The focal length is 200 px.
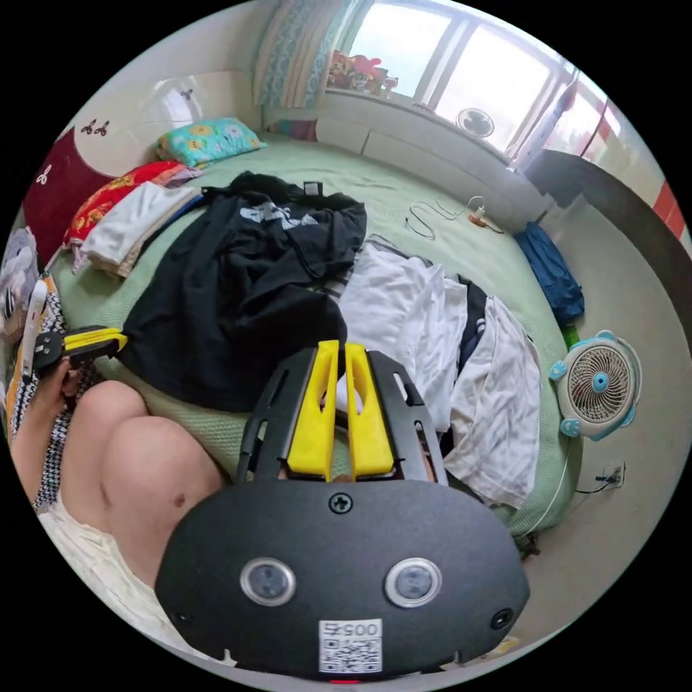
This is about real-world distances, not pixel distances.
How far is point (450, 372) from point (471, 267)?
18.52 inches

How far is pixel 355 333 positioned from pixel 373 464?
8.75 inches

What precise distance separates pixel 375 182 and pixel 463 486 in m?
1.050

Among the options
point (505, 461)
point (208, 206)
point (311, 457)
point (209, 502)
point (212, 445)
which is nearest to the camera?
point (209, 502)

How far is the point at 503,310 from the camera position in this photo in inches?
13.02

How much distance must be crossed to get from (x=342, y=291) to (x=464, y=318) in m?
0.200

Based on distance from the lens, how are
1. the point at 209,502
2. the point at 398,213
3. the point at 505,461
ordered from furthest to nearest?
1. the point at 398,213
2. the point at 505,461
3. the point at 209,502

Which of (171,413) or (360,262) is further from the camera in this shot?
(360,262)

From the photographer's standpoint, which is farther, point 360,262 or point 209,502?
point 360,262

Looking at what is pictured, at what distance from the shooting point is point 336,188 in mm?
571

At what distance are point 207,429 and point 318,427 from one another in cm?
24.0

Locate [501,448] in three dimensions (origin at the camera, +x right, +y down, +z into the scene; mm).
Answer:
(254, 164, 253)

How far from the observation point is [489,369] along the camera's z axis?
0.262 metres

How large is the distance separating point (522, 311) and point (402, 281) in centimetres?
51.9

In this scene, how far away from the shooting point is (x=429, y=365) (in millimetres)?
249

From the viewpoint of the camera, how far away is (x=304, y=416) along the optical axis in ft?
0.244

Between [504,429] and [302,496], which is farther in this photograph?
[504,429]

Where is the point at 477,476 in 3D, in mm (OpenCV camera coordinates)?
(200, 194, 236)

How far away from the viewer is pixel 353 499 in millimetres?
46

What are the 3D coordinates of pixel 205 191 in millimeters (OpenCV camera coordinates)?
(-416, -460, 387)

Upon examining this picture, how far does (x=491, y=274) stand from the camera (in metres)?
0.549

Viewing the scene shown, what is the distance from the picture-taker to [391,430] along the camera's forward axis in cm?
7.0

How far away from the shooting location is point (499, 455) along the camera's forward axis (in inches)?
9.77
